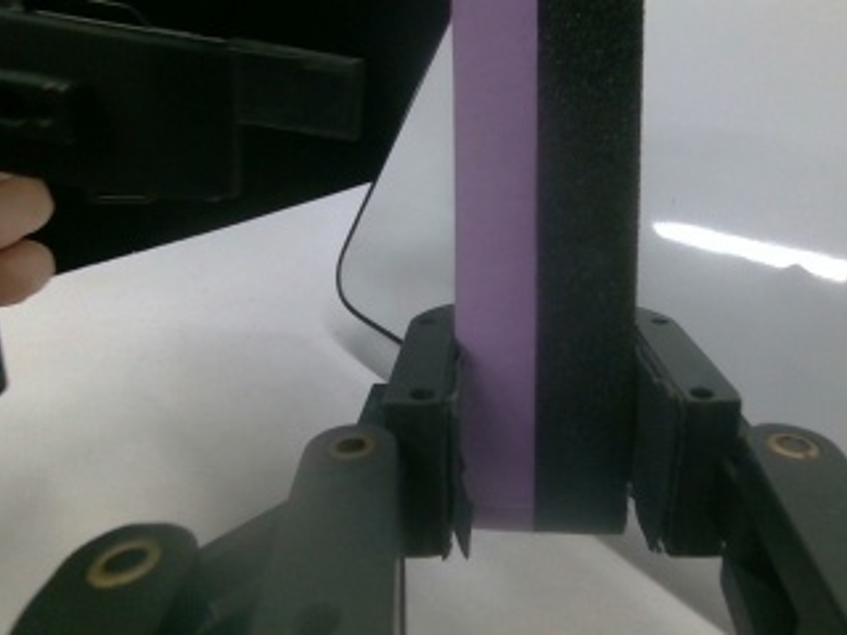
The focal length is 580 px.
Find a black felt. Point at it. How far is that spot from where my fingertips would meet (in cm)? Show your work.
Where the fingertips would meet: pixel (534, 350), depth ≈ 11.2 cm
Black felt: pixel (588, 62), depth ≈ 7.1 cm
Ahead = object depth - fingertip depth = 7.1 - 11.2 = -4.1 cm
Right of the fingertips ≈ 0.3 cm
Down from the fingertips ≈ -3.8 cm
Total distance = √(ahead² + right² + down²) = √((-4.1)² + 0.3² + (-3.8)²) = 5.6 cm
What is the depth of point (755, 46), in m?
0.207
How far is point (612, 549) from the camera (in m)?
0.207
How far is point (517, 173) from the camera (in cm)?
7.2
